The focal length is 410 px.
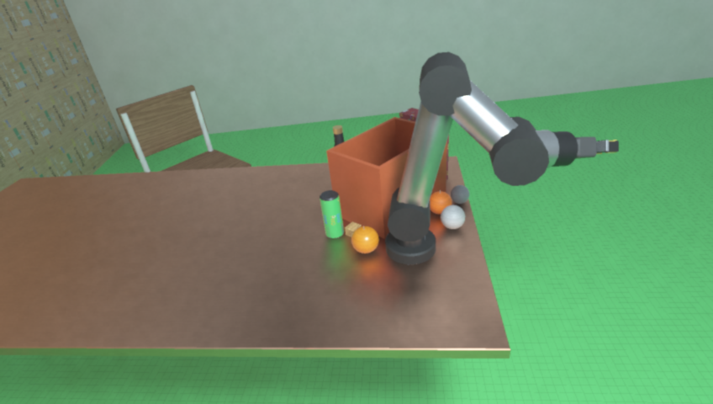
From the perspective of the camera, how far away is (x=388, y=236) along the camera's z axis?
3.624 feet

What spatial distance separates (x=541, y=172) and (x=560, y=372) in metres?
1.098

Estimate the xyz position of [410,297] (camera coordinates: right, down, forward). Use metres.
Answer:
(0.126, 0.221, 0.956)

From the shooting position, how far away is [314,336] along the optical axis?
0.888m

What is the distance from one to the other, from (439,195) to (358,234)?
284mm

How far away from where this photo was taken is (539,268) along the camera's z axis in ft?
6.577

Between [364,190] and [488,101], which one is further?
[364,190]

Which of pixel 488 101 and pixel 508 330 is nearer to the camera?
pixel 488 101

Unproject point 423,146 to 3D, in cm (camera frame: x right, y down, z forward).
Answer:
(14.6, -12.0, 90.1)

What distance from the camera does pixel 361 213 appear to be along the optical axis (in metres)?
1.176

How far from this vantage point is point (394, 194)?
1.060m

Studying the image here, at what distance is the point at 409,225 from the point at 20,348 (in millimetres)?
943

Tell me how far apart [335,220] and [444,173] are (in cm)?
38.5

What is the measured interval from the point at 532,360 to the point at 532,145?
1.151m

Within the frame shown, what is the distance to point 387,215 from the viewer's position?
3.694 ft

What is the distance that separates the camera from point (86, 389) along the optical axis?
1.675 metres

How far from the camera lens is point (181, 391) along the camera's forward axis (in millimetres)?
1622

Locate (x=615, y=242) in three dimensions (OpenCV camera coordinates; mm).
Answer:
(1325, 209, 2110)

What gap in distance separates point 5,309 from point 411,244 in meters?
1.056

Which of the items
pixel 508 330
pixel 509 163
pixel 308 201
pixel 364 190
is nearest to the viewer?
pixel 509 163

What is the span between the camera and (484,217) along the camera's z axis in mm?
2406

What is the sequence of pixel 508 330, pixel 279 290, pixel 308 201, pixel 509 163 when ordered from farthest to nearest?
1. pixel 508 330
2. pixel 308 201
3. pixel 279 290
4. pixel 509 163
